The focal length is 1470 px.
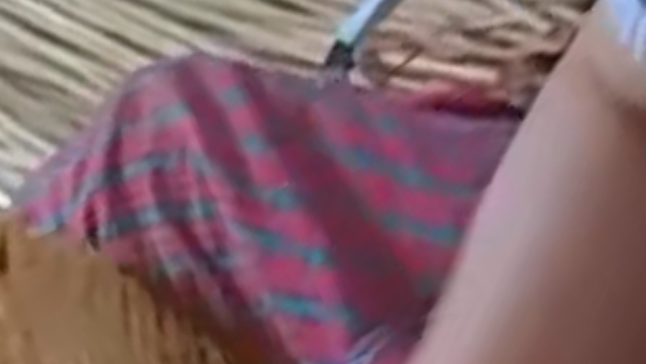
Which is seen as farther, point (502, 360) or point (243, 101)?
point (243, 101)

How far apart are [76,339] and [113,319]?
0.03 meters

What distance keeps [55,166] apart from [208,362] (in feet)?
0.40

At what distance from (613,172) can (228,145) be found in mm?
233

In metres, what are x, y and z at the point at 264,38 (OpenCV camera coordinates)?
(-0.043, -0.106, 1.091)

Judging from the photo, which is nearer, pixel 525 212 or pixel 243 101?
pixel 525 212

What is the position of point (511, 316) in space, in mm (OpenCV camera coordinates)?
(61, 44, 477)

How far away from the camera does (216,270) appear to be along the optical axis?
0.67 meters

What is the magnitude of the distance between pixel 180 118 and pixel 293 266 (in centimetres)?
10.6

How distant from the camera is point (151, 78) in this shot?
0.71 metres

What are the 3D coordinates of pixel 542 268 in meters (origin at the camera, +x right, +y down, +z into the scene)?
(0.072, 0.028, 0.479)

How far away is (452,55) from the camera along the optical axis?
1038 millimetres

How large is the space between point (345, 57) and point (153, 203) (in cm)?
35.7

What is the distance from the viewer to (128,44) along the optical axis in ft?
3.67

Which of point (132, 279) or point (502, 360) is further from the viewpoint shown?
point (132, 279)

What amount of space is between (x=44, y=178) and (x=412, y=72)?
0.34 meters

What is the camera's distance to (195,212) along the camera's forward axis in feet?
2.23

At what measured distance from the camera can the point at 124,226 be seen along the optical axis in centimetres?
70.1

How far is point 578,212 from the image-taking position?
18.96 inches

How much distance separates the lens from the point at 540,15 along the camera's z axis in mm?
986

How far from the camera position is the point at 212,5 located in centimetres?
113.0
